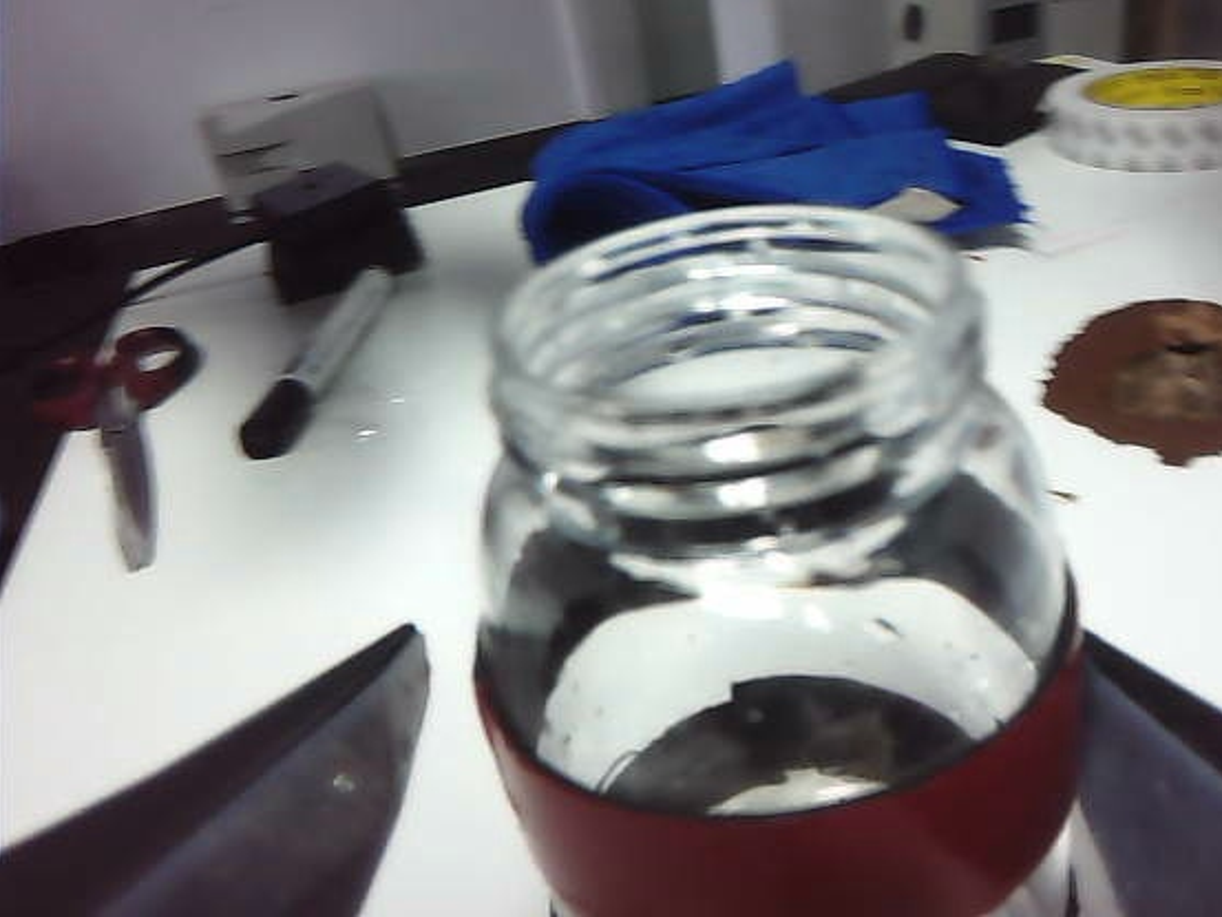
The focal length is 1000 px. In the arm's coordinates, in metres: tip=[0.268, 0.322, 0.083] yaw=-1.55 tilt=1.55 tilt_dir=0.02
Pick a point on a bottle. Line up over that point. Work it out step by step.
Bottle: at (752, 734)
Going straight down, the gripper lands at: (623, 776)
Gap right in the image ≈ 0.013 m
Gap up in the image ≈ -0.004 m
Image right, in the arm's axes = (cos(yaw), sin(yaw)) = (cos(-1.55), sin(-1.55)) = (0.021, -1.000)
Image up, in the arm's axes = (-sin(yaw), cos(yaw)) = (1.000, 0.021)
Move = gap right × image right + gap up × image up = 0.013 × (0.021, -1.000) + (-0.004) × (1.000, 0.021) = (-0.004, -0.013) m
Target = tip + move = (0.268, 0.322) + (-0.004, -0.013) = (0.264, 0.309) m
Length of the move = √((-0.004)² + (-0.013)²) = 0.014 m
Lined up before the move (within 0.02 m)? 0.014 < 0.02, so yes
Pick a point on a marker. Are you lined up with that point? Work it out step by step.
Marker: at (279, 418)
Going straight down, the gripper lands at: (623, 776)
Gap right in the image ≈ -0.153 m
Gap up in the image ≈ 0.220 m
Image right, in the arm's axes = (cos(yaw), sin(yaw)) = (cos(-1.55), sin(-1.55)) = (0.021, -1.000)
Image up, in the arm's axes = (-sin(yaw), cos(yaw)) = (1.000, 0.021)
Move = gap right × image right + gap up × image up = -0.153 × (0.021, -1.000) + 0.220 × (1.000, 0.021) = (0.217, 0.158) m
Target = tip + move = (0.268, 0.322) + (0.217, 0.158) = (0.485, 0.480) m
Length of the move = √(0.217² + 0.158²) = 0.268 m
Lined up (within 0.02 m)? 0.268 ≥ 0.02, so no
